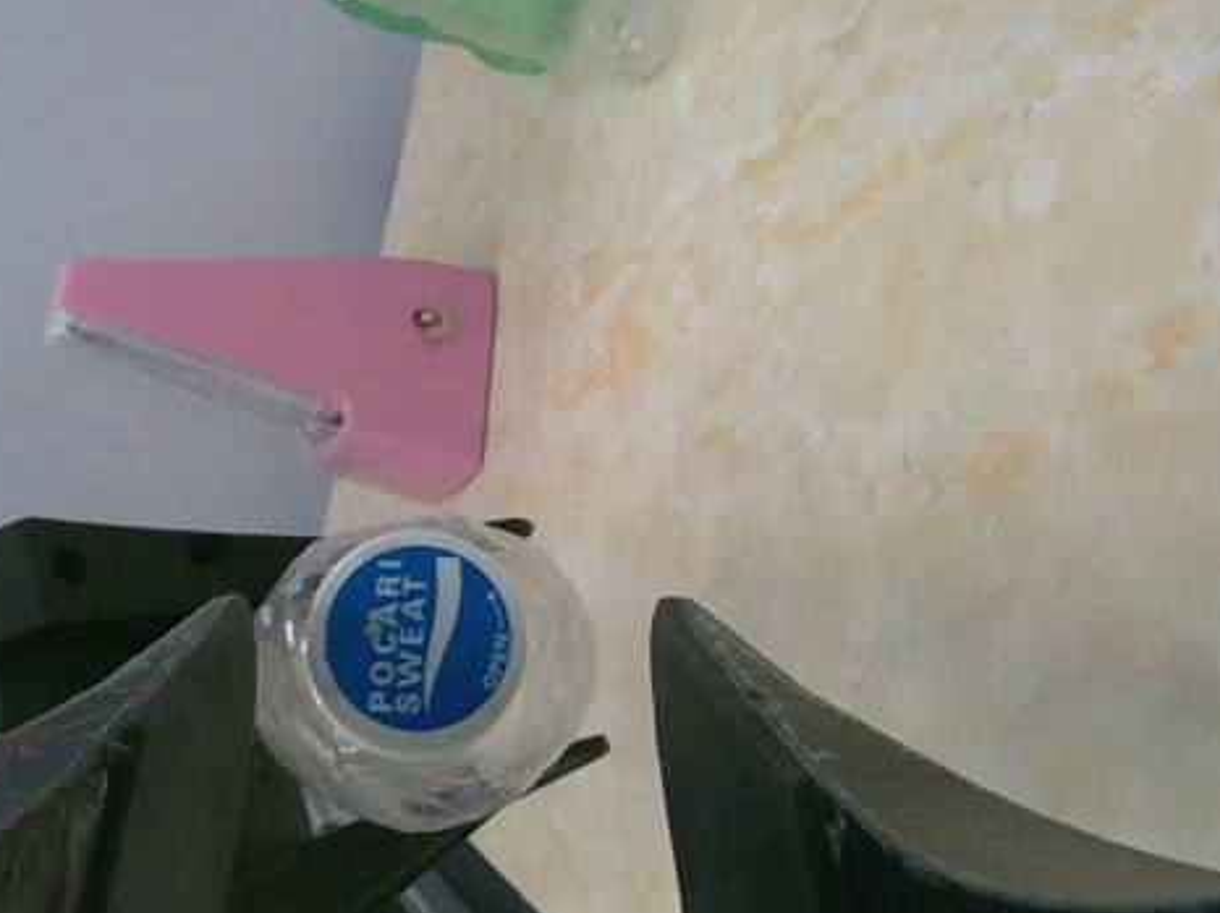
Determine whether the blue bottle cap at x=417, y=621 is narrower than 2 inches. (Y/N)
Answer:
Y
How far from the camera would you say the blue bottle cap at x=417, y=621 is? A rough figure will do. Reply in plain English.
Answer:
The depth of the blue bottle cap at x=417, y=621 is 15 centimeters.
